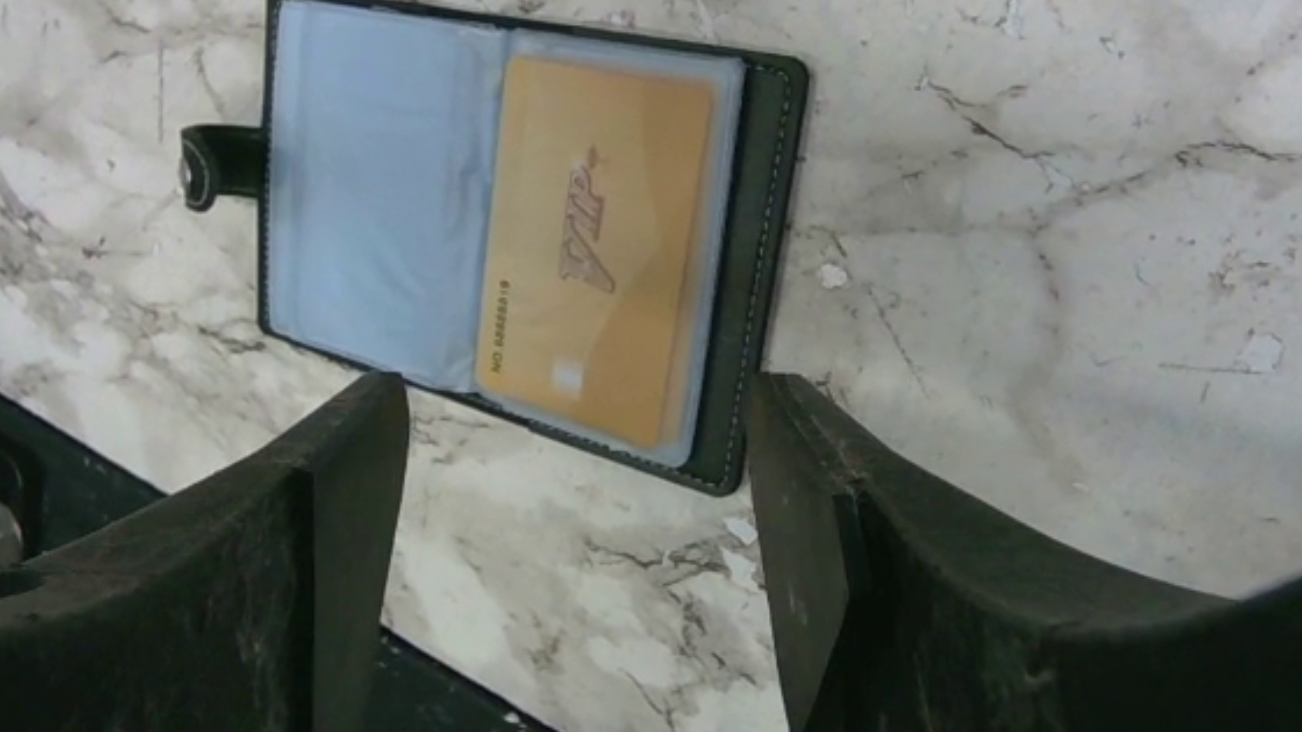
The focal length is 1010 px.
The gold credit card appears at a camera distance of 0.234m.
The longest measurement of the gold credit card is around 0.087m.
